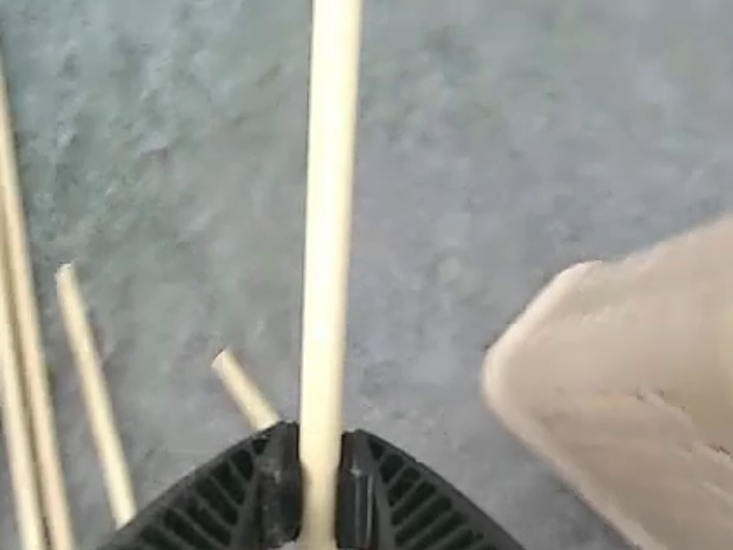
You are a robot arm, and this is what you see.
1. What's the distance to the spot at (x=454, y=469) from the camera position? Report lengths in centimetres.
29.9 cm.
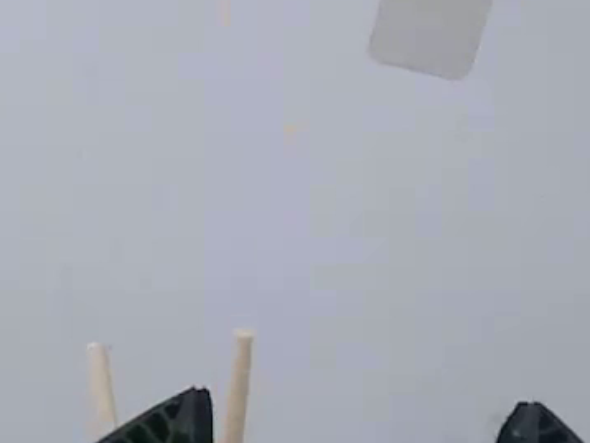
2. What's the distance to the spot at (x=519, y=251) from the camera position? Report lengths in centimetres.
41.6 cm.
